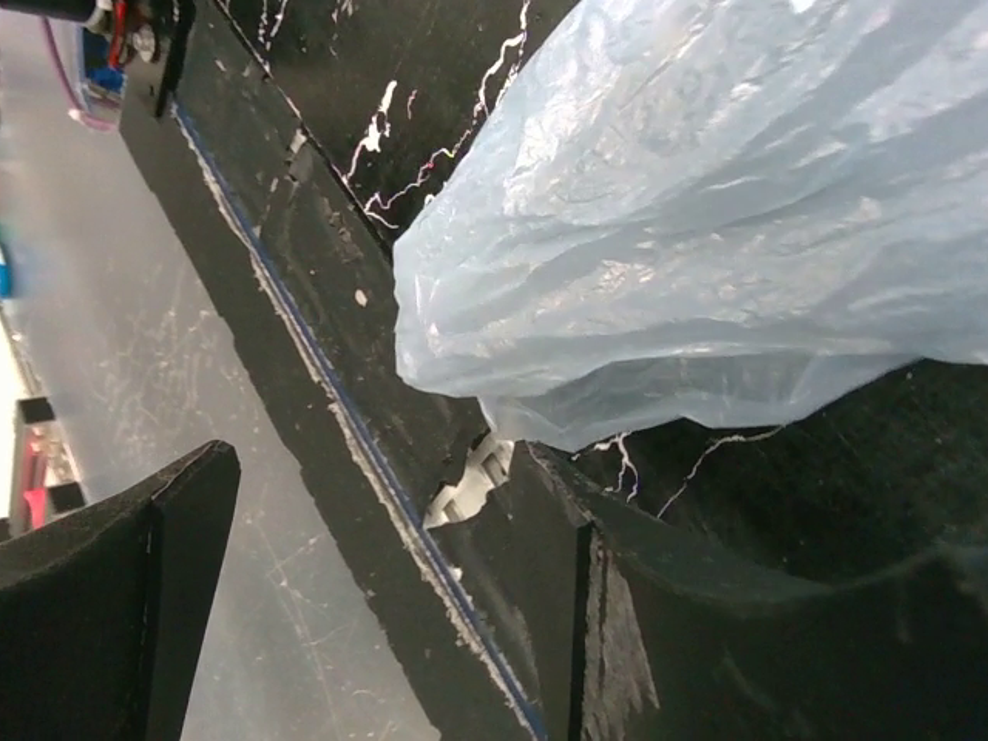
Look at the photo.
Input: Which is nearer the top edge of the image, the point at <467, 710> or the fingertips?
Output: the fingertips
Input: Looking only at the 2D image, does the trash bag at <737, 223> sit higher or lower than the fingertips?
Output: higher
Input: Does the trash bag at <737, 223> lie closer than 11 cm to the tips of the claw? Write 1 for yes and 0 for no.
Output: 1
